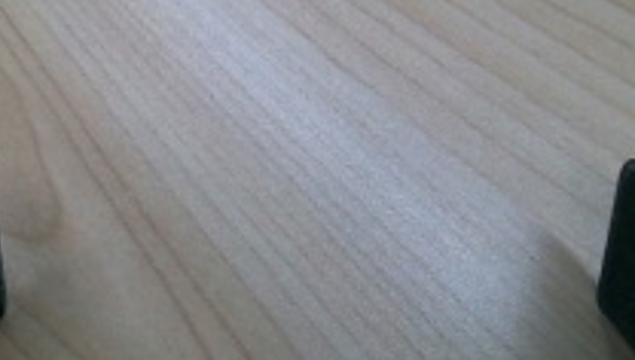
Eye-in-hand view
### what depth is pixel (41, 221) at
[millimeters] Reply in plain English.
Pixel (41, 221) appears at a camera distance of 99 millimeters.

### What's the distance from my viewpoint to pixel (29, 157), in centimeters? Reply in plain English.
Along the camera's viewing axis, pixel (29, 157) is 10.3 centimeters out.

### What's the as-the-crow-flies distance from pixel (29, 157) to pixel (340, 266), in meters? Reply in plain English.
Between pixel (29, 157) and pixel (340, 266), the distance is 0.053 meters.

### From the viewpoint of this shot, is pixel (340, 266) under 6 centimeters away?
No

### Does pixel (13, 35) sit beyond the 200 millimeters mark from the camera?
No

